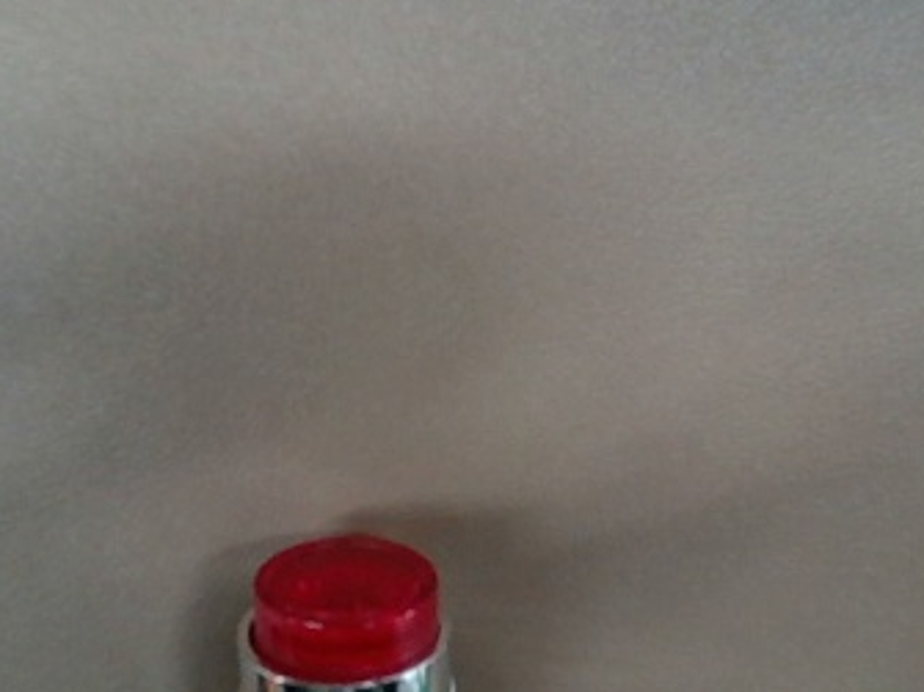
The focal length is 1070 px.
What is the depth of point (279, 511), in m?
0.15
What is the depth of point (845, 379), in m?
0.14
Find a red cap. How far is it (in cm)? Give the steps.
Position in the image: (343, 605)
Edge pixels: (255, 609), (437, 609)
Size in the image = 437 - 255 = 182 px
True size ≈ 2.2 cm
Depth = focal length * true size / size in the image = 1070 * 2.2 / 182 = 12.9 cm
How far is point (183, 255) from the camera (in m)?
0.14
